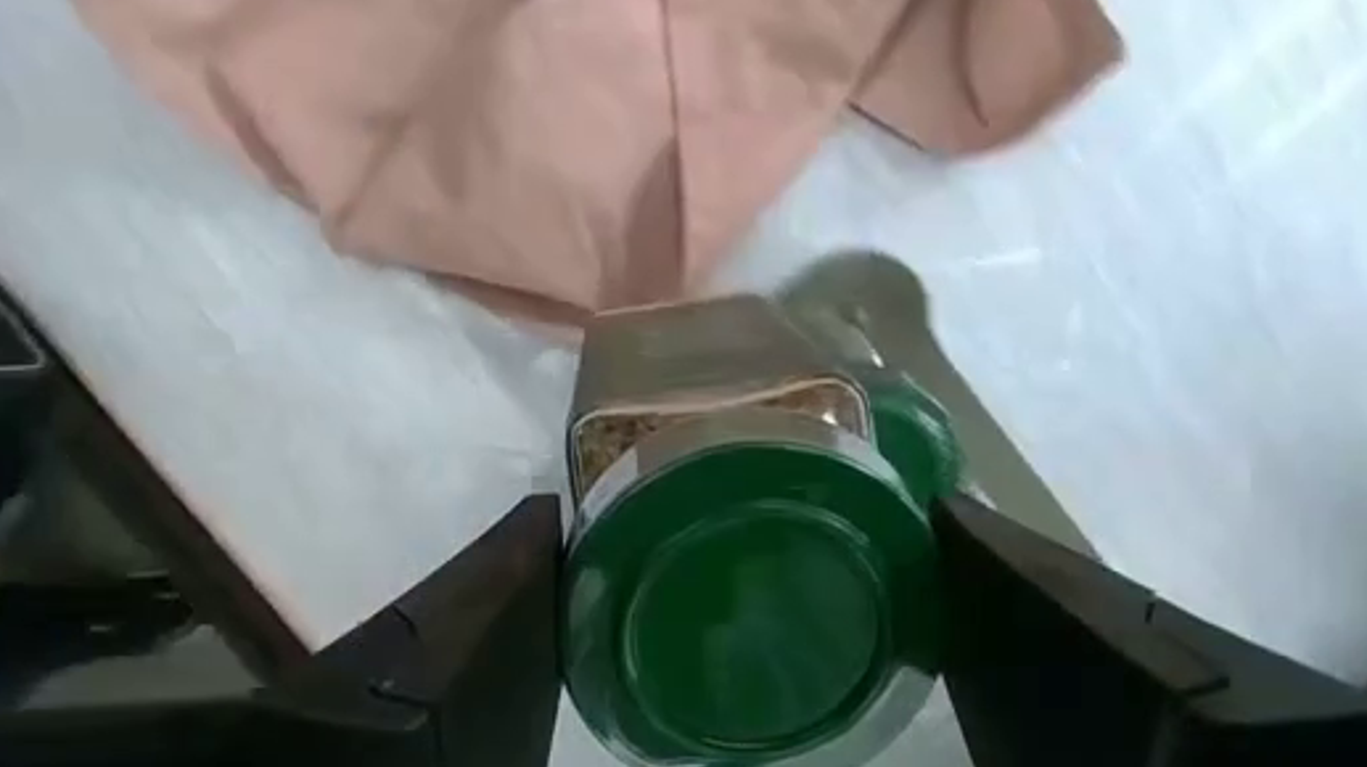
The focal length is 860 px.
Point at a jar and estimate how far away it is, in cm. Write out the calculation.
Location: (749, 564)
Edges: (572, 547), (932, 547)
Size in pixels = 932 - 572 = 360 px
Actual size ≈ 3.9 cm
Depth = focal length · actual size / size in pixels = 860 · 3.9 / 360 = 9.3 cm
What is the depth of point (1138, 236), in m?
0.319
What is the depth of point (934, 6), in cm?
29.3
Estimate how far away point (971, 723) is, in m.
0.088
